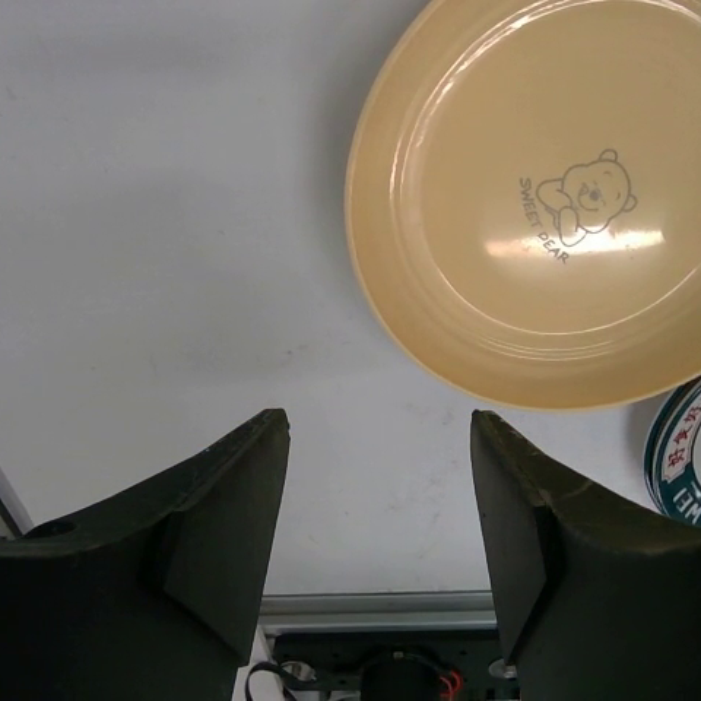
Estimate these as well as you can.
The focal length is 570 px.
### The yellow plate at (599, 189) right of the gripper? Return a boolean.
true

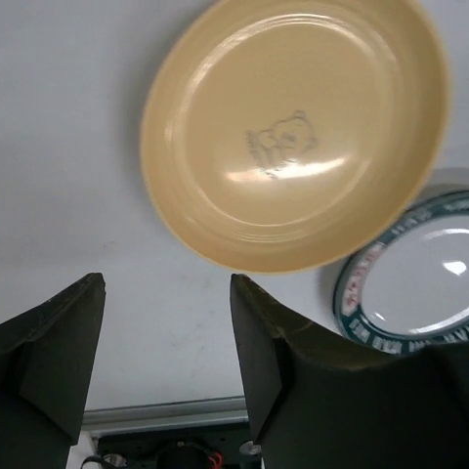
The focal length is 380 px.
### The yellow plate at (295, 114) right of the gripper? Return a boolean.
true

